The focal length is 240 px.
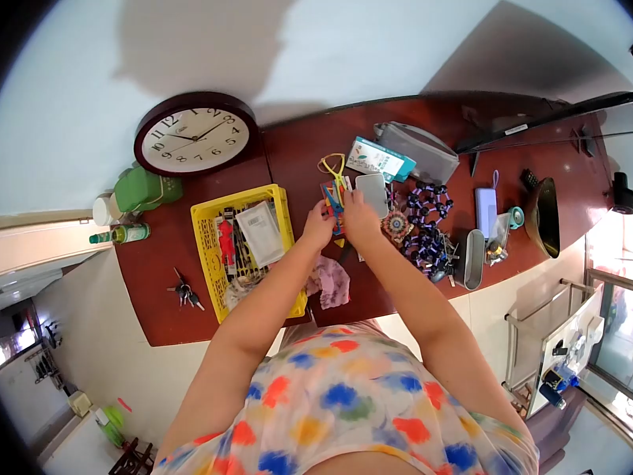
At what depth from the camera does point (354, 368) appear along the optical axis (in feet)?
0.907

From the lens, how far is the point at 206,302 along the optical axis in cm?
65.5

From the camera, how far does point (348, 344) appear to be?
343 millimetres

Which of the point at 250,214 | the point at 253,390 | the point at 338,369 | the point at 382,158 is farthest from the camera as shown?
the point at 250,214

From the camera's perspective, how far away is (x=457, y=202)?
0.589 m

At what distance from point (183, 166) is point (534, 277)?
7.498 feet

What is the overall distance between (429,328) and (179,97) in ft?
1.894

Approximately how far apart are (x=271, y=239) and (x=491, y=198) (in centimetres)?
62.0

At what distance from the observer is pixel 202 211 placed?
1.730ft

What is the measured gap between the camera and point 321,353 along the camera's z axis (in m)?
0.318

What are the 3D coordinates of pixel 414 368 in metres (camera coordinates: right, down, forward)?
(0.129, 0.177, 0.274)

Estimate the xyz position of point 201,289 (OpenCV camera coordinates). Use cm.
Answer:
(-34.3, 14.9, 64.9)

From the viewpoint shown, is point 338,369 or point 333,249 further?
point 333,249

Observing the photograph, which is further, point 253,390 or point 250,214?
point 250,214

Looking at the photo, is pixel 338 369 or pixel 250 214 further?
pixel 250 214

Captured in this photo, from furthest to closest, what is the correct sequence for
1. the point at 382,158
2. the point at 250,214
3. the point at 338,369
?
the point at 250,214
the point at 382,158
the point at 338,369

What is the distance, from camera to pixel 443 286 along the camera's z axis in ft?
2.008

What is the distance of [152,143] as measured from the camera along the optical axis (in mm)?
409

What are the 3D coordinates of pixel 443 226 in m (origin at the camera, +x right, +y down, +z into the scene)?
(0.346, -0.031, 0.602)

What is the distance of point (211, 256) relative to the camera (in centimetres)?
57.4

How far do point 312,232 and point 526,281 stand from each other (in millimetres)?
1785

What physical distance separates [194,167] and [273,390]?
0.552 meters

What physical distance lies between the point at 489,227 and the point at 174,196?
0.885 meters
